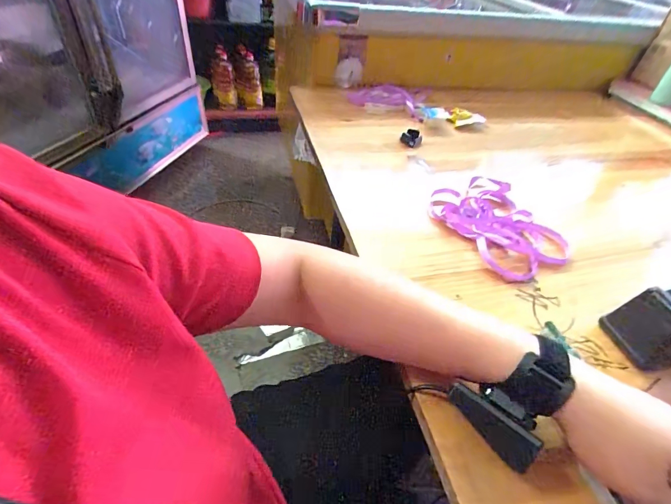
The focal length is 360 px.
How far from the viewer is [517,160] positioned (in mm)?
641

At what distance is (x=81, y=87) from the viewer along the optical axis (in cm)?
141.1

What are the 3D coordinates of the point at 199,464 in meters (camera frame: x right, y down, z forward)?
(-0.081, 0.126, 0.212)

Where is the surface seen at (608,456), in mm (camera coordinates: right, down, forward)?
(177, 132, 232)

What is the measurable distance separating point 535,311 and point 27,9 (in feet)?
6.112

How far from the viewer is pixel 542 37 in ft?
3.046

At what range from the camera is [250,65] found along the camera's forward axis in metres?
2.096

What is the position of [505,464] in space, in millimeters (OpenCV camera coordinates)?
(130, 163, 273)

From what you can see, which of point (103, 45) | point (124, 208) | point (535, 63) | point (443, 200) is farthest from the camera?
point (103, 45)

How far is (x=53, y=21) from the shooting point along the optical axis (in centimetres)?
130.7

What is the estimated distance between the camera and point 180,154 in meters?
1.961

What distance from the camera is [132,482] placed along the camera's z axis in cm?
17.8

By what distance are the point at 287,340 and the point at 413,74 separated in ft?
2.872

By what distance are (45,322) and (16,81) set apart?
6.020 feet

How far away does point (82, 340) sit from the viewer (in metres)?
0.180

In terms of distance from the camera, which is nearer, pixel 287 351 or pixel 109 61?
pixel 287 351

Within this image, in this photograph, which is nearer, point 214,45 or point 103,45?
point 103,45

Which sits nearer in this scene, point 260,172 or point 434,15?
point 434,15

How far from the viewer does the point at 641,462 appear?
225mm

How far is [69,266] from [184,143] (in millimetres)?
1936

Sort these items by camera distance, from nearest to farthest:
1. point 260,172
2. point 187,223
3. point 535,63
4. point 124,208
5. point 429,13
point 124,208 → point 187,223 → point 429,13 → point 535,63 → point 260,172

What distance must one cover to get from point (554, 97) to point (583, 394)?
3.062ft

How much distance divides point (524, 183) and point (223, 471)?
0.651 meters
